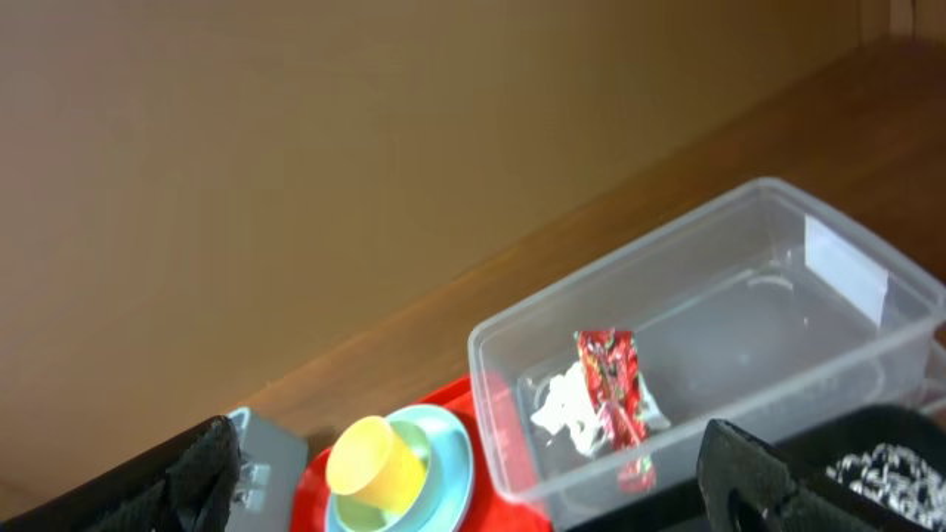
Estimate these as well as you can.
Operator: teleop here, will the yellow cup fit between the pads at 39 mm open?
[A] Yes
[B] No
Robot: B
Operator: Which of the yellow cup and the light blue plate near [429, 415] is at the front, depth-wise?
[A] the light blue plate
[B] the yellow cup
Robot: B
